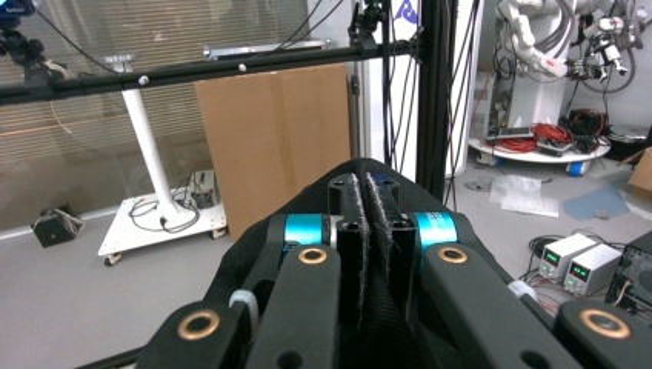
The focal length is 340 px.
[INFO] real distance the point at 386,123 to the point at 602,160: 2.36 m
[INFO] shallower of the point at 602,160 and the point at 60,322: The point at 60,322
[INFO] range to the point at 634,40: 2.25 m
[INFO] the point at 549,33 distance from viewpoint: 2.22 m
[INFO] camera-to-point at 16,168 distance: 2.06 m
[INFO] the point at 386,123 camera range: 1.06 m
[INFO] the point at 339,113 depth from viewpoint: 1.79 m
